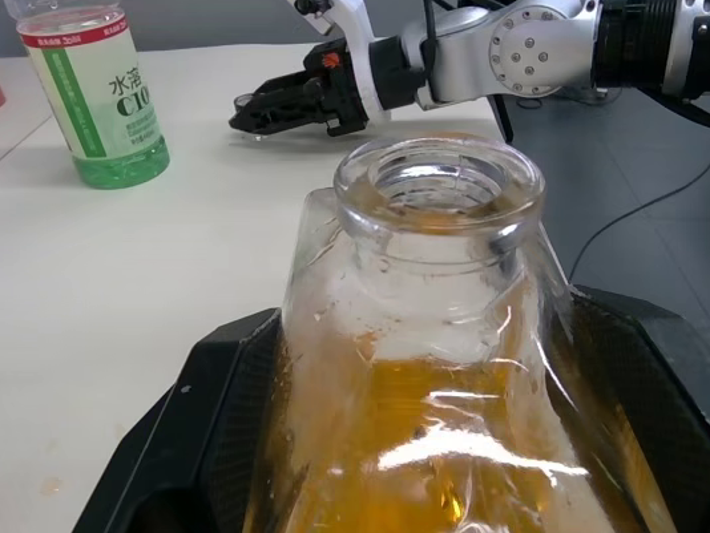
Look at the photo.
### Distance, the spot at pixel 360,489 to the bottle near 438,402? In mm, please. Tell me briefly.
Between the spot at pixel 360,489 and the bottle near 438,402, the distance is 17 millimetres.

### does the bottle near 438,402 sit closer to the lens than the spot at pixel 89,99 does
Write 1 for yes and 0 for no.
1

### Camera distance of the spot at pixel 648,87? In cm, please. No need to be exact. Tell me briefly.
From the viewpoint of this photo, the spot at pixel 648,87 is 31 centimetres away.

